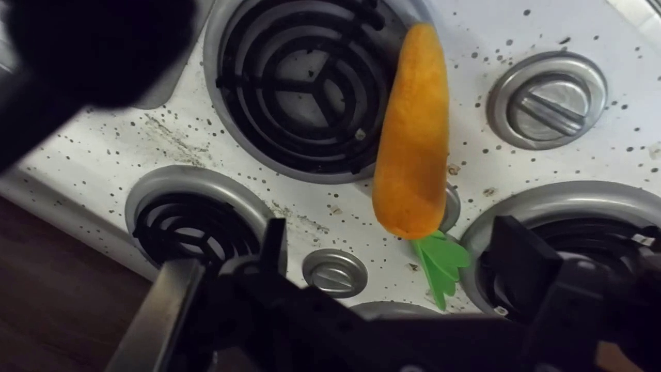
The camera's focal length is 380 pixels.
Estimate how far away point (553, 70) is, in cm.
18.1
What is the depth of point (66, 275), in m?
0.341
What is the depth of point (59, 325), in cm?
31.9
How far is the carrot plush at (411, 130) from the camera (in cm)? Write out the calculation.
Physical size: about 2.9 cm
Edges: (382, 129), (448, 133)
Size in the image = sqrt((448 - 382)^2 + (133 - 129)^2) = 66 px
Distance from the camera = focal length * physical size / size in the image = 380 * 2.9 / 66 = 16.7 cm
